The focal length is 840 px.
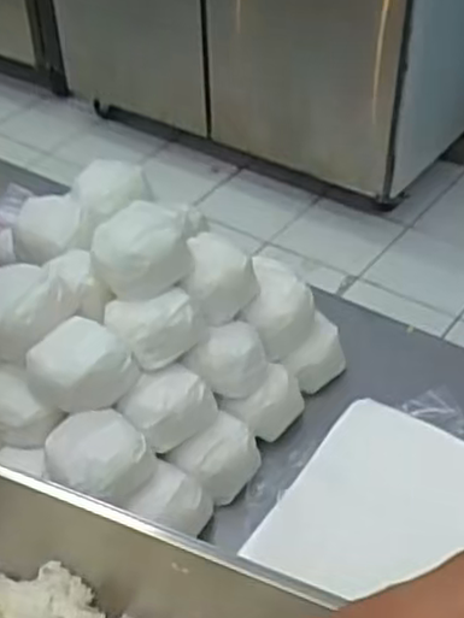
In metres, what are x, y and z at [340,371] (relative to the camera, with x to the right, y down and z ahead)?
(0.107, 0.062, 0.837)

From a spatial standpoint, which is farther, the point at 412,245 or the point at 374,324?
the point at 412,245

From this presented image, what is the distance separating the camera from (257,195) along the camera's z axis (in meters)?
2.699

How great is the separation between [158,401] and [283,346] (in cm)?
15.7

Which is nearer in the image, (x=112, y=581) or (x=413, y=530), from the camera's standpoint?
(x=112, y=581)

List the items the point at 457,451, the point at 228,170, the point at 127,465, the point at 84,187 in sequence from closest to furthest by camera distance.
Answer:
the point at 127,465 → the point at 457,451 → the point at 84,187 → the point at 228,170

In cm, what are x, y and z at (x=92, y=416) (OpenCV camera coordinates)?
(-11.7, 8.9, 69.8)

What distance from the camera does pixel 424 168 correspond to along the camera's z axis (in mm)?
2630

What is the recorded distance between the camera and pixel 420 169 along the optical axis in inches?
102.94

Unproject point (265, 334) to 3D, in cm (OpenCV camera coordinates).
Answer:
(3.1, 2.4, 79.6)

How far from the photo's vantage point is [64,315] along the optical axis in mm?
748

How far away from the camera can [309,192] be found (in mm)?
2674

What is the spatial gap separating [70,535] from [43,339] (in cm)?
17.2

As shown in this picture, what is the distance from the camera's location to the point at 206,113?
2.739 meters

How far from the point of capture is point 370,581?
2.160ft

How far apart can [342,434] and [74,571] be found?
283 millimetres

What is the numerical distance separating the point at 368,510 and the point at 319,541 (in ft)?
0.190

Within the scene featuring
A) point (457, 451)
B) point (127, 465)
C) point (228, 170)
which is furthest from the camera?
point (228, 170)

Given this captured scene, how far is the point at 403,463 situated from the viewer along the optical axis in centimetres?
75.5

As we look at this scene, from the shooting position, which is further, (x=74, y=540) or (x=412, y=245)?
(x=412, y=245)

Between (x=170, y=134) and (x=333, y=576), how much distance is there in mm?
2429

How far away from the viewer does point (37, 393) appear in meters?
0.712

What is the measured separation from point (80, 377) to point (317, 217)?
2.034 m
